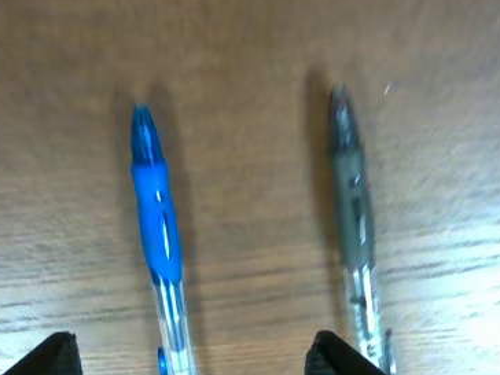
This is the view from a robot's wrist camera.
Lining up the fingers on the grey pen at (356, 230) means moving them 49 mm to the right and 2 mm up.
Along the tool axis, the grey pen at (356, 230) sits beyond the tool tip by 50 mm.
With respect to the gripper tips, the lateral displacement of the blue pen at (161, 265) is 12 mm to the left.
